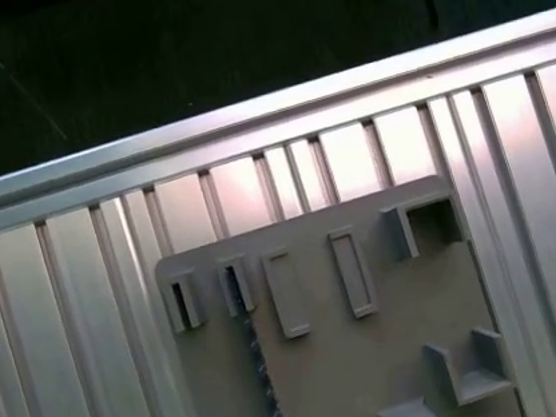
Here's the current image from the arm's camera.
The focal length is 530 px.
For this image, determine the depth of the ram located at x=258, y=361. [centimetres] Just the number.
34.6
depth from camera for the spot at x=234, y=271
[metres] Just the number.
0.335
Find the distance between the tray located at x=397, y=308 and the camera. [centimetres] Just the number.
35.2
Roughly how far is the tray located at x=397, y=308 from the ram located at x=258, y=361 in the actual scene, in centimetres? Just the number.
9.9
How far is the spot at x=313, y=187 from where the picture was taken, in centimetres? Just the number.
36.7
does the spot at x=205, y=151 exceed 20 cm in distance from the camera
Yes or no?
Yes
